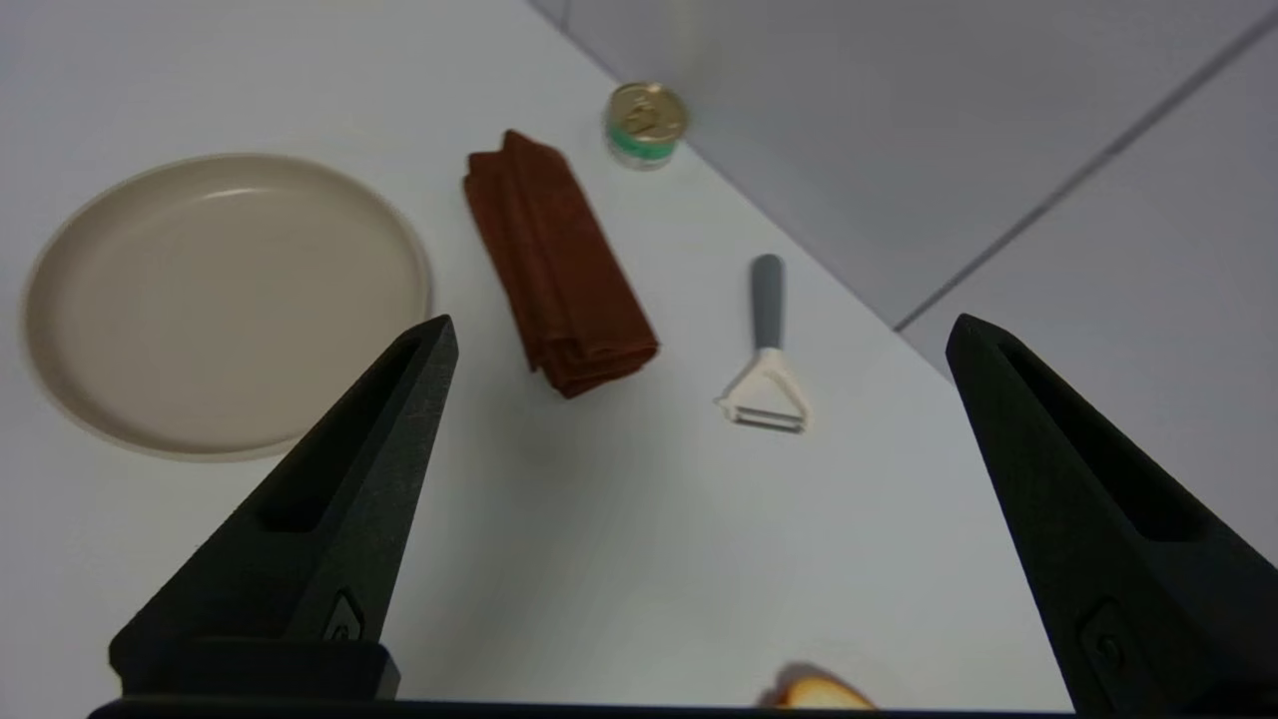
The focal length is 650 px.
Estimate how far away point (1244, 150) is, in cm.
33.3
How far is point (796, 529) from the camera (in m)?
0.448
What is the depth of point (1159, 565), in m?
0.074
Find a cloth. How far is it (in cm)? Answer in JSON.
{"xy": [553, 262], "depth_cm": 44.5}
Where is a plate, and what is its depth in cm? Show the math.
Pixel: (225, 299)
Opposite edges: (84, 422), (347, 176)
Apparent size = √((347 - 84)² + (422 - 176)²) = 360 px
Physical size ≈ 21.2 cm
Depth = focal length × physical size / apparent size = 650 × 21.2 / 360 = 38.3 cm
